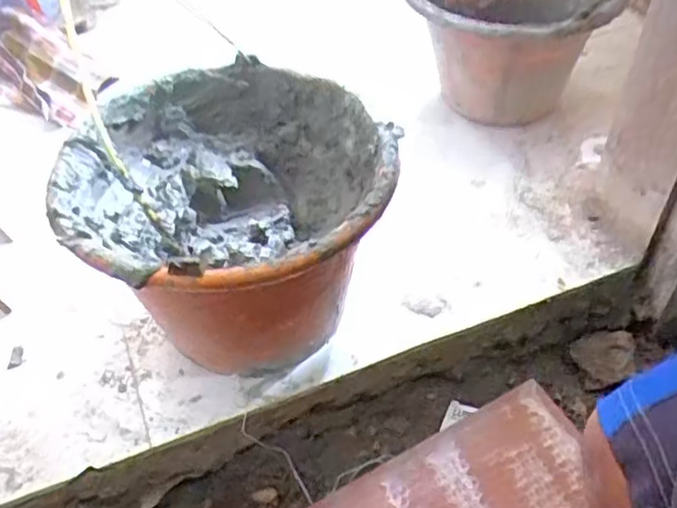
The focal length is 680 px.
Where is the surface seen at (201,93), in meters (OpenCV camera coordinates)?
(-0.132, -0.154, 0.653)

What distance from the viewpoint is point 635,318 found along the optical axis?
726mm

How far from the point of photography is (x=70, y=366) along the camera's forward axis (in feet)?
2.174

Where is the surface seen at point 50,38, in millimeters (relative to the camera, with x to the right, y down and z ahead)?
(-425, -317, 1003)

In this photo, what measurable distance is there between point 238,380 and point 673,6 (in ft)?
1.631

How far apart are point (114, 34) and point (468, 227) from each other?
1.963 ft

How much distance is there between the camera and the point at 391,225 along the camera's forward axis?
1213 millimetres

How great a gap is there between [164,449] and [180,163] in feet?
0.867

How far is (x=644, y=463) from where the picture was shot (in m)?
0.284

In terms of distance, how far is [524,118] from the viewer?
2.995 feet

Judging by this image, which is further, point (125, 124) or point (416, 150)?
point (416, 150)

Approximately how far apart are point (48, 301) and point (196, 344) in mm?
207

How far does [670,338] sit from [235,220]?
0.487m

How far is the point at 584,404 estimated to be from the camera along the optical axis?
728mm

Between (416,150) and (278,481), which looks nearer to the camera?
(278,481)

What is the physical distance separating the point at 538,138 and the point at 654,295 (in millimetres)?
257

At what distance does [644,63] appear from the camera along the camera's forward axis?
0.611 metres

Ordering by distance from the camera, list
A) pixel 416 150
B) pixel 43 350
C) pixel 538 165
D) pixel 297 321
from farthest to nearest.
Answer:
pixel 416 150
pixel 538 165
pixel 43 350
pixel 297 321

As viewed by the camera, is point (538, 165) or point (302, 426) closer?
point (302, 426)

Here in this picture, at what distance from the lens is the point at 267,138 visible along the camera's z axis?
0.668m

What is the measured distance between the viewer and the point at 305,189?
672 millimetres

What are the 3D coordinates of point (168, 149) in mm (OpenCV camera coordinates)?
(-162, -100, 650)

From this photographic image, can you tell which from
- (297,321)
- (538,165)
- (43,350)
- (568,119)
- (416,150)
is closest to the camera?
(297,321)
